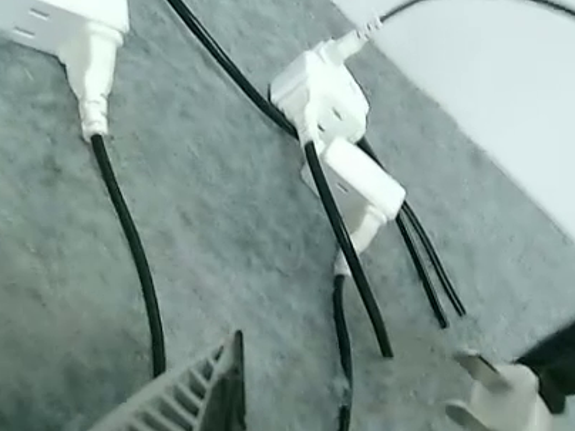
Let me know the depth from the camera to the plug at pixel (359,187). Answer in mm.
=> It's 315 mm away.
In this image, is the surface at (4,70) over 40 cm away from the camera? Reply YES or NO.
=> NO.
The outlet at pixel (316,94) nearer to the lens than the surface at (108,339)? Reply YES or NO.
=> NO.
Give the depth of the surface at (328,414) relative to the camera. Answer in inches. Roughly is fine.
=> The depth is 10 in.
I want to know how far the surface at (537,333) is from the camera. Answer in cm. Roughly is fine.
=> Looks like 47 cm.
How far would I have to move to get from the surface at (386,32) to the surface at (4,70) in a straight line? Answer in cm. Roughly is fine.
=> Somewhere around 31 cm.
